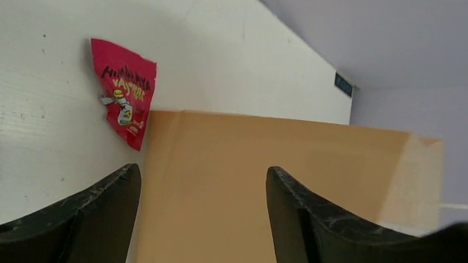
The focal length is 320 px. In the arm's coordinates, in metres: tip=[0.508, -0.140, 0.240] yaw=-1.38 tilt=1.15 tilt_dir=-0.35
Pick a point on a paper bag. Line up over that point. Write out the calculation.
Paper bag: at (206, 260)
Spot straight below the gripper: (34, 156)
Gap right in the image ≈ 0.106 m
Gap up in the image ≈ -0.095 m
Image right, in the arm's axes = (cos(yaw), sin(yaw)) = (cos(-1.38), sin(-1.38)) = (0.190, -0.982)
Image up, in the arm's axes = (-sin(yaw), cos(yaw)) = (0.982, 0.190)
Move = gap right * image right + gap up * image up = 0.106 * (0.190, -0.982) + (-0.095) * (0.982, 0.190) = (-0.073, -0.122) m
Goal = tip + move = (0.508, -0.140) + (-0.073, -0.122) = (0.435, -0.262) m
Distance to move = sqrt((-0.073)^2 + (-0.122)^2) = 0.142 m
Lined up to begin with (within 0.02 m)? 0.142 >= 0.02, so no
